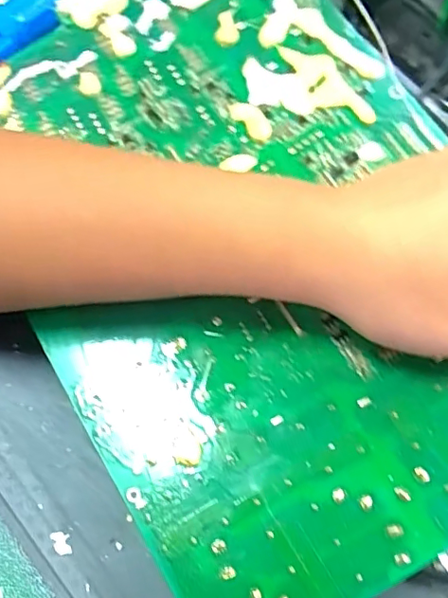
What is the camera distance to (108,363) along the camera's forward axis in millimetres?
248

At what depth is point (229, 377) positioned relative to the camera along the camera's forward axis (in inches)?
9.39

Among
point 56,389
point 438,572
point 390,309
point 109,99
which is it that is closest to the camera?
point 390,309

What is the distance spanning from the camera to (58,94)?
31.6cm

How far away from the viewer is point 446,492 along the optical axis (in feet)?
0.673

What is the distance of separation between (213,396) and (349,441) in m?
0.064

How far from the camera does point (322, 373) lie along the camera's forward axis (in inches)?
9.19

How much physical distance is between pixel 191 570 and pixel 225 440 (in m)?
0.058

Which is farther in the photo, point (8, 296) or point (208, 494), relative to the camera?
point (8, 296)

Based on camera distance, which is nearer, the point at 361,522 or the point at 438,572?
the point at 361,522

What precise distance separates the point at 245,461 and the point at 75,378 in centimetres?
9.0

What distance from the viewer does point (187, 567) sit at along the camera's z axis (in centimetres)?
20.7

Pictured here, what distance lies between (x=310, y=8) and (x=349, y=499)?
9.95 inches

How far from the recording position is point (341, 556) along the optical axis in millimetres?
200

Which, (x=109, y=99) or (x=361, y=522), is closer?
(x=361, y=522)

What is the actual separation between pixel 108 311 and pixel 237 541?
0.403ft

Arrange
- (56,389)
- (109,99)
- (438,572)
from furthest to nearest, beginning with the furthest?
1. (109,99)
2. (56,389)
3. (438,572)

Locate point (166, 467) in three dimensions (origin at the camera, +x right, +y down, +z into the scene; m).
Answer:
(-0.026, 0.076, 0.224)

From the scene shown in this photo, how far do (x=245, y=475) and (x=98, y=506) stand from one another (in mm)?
85

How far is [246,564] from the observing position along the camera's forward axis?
205mm

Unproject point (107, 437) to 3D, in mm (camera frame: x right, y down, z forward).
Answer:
(-53, 65, 233)

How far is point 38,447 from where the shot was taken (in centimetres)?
26.7

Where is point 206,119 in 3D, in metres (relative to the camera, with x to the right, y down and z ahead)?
(-0.008, -0.087, 0.295)
